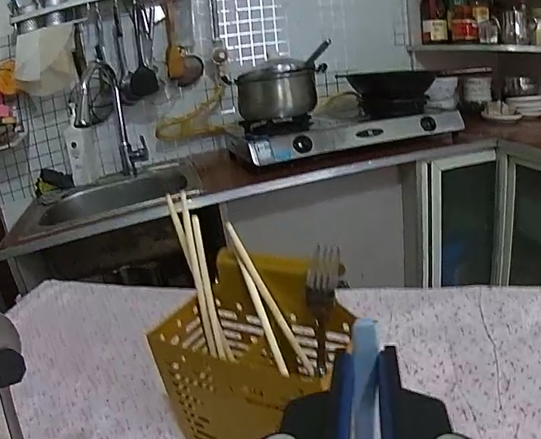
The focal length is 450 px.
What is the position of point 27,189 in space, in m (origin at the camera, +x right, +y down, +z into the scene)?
(-0.919, -0.120, 1.497)

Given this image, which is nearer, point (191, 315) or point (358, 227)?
point (191, 315)

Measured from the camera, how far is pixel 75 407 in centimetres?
43.6

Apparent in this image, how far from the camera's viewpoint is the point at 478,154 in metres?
1.317

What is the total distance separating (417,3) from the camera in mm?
1701

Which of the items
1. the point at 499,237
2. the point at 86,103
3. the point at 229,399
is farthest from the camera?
the point at 499,237

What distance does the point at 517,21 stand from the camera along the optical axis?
142.7cm

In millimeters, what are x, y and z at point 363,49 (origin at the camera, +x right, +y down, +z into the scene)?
(359, -701, 1720)

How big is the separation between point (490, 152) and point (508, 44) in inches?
19.72

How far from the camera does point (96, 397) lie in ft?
1.474

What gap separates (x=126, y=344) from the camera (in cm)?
54.4

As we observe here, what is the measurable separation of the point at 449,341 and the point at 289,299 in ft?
0.726

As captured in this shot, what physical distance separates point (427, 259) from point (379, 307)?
91.7 cm

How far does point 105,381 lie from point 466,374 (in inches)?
15.69

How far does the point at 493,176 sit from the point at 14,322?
4.638 feet

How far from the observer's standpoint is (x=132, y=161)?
1454 millimetres

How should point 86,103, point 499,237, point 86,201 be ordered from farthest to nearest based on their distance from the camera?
1. point 499,237
2. point 86,201
3. point 86,103

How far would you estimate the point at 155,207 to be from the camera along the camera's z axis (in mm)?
1079

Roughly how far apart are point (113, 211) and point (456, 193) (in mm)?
1026

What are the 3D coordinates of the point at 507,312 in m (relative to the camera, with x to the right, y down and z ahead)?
(0.278, 0.111, 0.469)

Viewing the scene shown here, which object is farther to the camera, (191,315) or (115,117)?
(115,117)

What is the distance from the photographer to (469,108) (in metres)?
1.772

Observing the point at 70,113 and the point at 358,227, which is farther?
the point at 70,113
